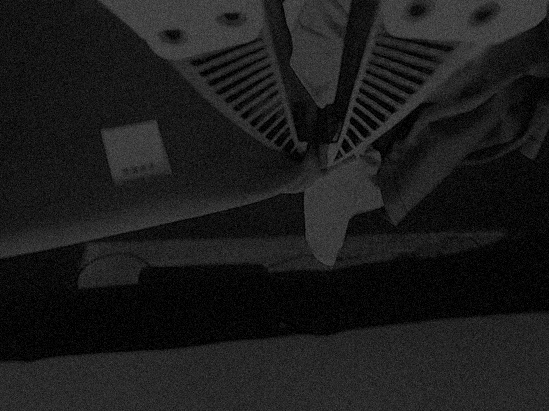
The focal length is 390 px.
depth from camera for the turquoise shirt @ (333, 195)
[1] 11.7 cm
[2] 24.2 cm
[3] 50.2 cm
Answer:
3
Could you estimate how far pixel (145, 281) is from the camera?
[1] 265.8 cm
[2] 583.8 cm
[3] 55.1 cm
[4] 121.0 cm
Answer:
3
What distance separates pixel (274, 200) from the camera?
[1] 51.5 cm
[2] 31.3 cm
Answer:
1
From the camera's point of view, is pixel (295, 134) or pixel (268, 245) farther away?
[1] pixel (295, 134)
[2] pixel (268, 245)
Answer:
2
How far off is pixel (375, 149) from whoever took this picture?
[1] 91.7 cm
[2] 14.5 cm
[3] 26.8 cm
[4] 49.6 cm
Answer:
4
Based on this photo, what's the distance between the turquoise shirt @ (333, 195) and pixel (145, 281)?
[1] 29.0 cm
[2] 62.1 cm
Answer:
1
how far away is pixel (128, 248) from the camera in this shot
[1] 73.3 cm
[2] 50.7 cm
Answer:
2
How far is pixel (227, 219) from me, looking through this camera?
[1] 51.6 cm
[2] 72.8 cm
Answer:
1
